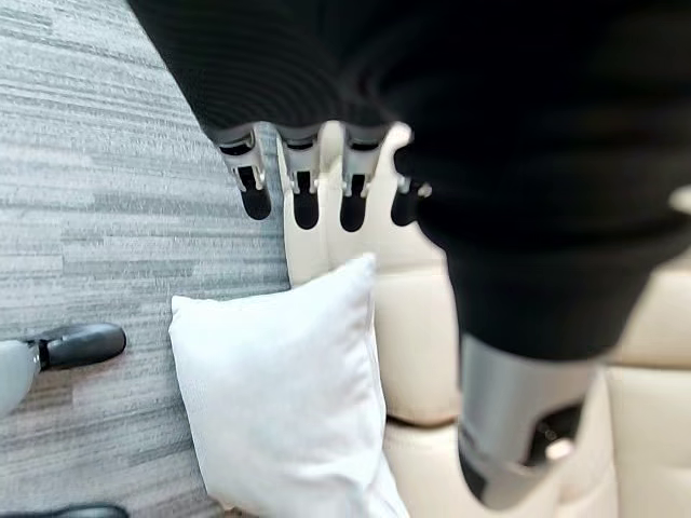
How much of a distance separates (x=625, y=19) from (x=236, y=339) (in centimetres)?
52.7

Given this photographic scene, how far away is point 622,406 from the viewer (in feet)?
2.52

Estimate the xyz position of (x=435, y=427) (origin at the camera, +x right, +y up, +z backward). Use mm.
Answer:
(122, -223, -511)

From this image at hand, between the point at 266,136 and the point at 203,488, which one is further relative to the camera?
the point at 266,136

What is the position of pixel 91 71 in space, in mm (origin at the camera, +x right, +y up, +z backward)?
(-474, 375, -606)

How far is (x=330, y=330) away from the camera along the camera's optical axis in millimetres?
445

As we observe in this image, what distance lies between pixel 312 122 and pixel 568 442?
92mm

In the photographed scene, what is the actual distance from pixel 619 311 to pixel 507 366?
21 millimetres

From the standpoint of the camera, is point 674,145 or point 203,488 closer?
point 674,145

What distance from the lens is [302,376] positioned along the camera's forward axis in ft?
1.46

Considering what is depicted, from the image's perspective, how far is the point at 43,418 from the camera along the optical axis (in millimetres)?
535

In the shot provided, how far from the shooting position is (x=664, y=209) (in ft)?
0.17

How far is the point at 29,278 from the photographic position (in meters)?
0.54

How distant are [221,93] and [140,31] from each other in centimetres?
82.3

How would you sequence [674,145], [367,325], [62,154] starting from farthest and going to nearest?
[62,154] → [367,325] → [674,145]

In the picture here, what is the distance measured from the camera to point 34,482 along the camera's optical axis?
0.52m

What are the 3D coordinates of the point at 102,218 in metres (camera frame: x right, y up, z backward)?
(-0.446, 0.108, -0.600)

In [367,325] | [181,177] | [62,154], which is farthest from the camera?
[181,177]

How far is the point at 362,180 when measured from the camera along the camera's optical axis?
5.70 inches

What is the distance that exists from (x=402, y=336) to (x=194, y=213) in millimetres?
490

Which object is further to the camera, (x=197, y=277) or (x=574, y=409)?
(x=197, y=277)

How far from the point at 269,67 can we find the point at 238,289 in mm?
704

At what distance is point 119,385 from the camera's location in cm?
59.5
